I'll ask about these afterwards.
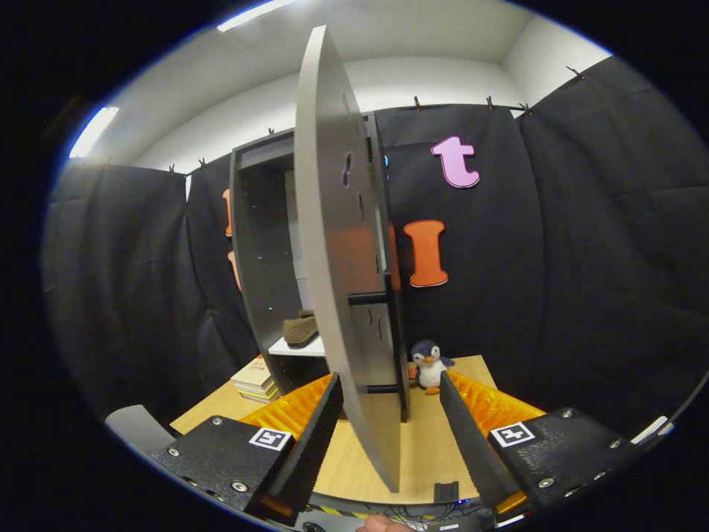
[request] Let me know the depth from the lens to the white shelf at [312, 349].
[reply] about 58.5cm
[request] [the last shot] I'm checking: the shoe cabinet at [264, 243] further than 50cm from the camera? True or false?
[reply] true
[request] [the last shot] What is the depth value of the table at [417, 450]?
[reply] about 41.9cm
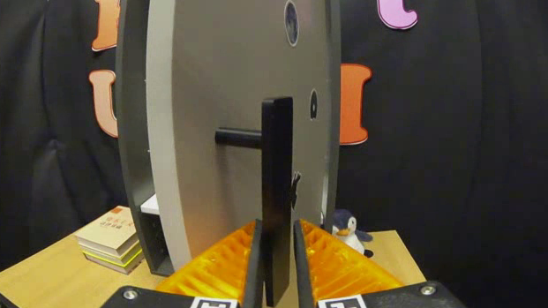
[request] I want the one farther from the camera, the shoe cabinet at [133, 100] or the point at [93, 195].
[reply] the point at [93, 195]
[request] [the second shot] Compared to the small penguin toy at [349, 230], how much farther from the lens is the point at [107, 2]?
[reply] about 17.1cm
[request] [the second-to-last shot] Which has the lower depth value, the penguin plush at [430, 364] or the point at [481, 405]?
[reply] the point at [481, 405]
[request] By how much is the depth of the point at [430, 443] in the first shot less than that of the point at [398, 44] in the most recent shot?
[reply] 44.3cm
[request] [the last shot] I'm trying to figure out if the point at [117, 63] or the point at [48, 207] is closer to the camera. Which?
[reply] the point at [117, 63]
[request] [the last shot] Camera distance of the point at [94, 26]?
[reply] about 91.9cm
